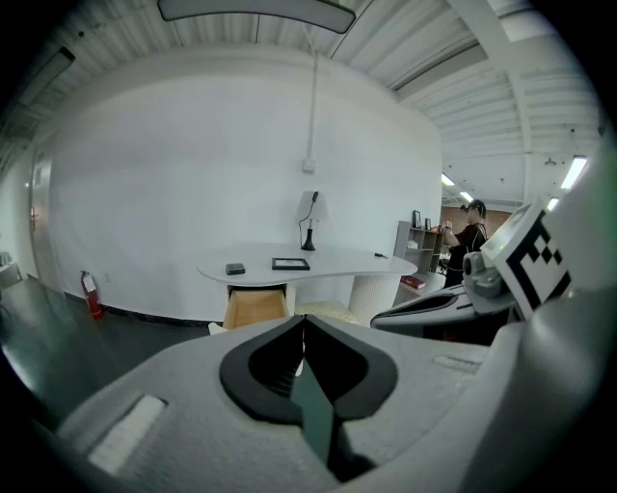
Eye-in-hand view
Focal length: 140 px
Between point (x=401, y=321) and point (x=425, y=167), which is further from where the shot was taken? Tell me briefly. Answer: Point (x=425, y=167) is more distant.
From point (x=318, y=265), how far is point (x=181, y=204)? I need it in cm. Tell me briefly. Answer: Straight line: 97.4 centimetres.
In this image, which is closer: point (x=341, y=198) or point (x=195, y=209)? Tell me briefly. Answer: Point (x=195, y=209), by the look of it.
Measure how far point (x=364, y=217) and point (x=425, y=167) are from each other. I need it in cm. Tell me briefly. Answer: 121.5 centimetres or so.
Would you say point (x=181, y=204) or point (x=318, y=265) is farther from the camera? Tell me briefly. Answer: I'd go with point (x=181, y=204).
Could you estimate how far point (x=364, y=217) is from the camera? I need it in cm. Tell me briefly. Answer: About 122.1 centimetres.
